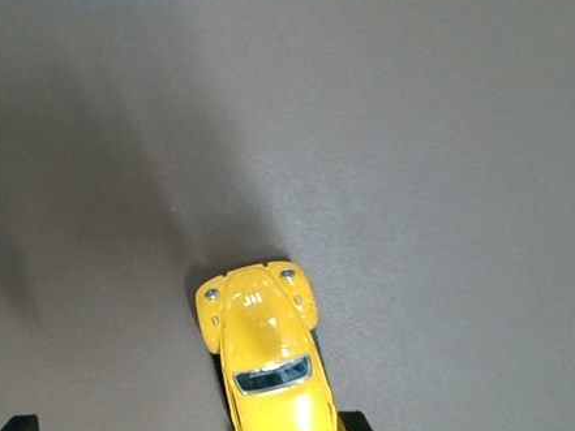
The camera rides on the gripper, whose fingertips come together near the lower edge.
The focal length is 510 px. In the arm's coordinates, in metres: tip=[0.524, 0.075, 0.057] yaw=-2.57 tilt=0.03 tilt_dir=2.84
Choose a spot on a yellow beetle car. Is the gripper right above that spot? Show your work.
Yellow beetle car: pixel (273, 391)
Spot straight below the gripper: (194, 359)
Gap right in the image ≈ 0.029 m
Gap up in the image ≈ 0.002 m
Image right, in the arm's axes = (cos(yaw), sin(yaw)) = (cos(-2.57), sin(-2.57)) = (-0.841, -0.541)
Image up, in the arm's axes = (-sin(yaw), cos(yaw)) = (0.541, -0.841)
Move = gap right × image right + gap up × image up = 0.029 × (-0.841, -0.541) + 0.002 × (0.541, -0.841) = (-0.023, -0.017) m
New position = tip + move = (0.524, 0.075) + (-0.023, -0.017) = (0.501, 0.058) m
Distance to move = √((-0.023)² + (-0.017)²) = 0.029 m
Lined up (within 0.02 m)? 0.029 ≥ 0.02, so no
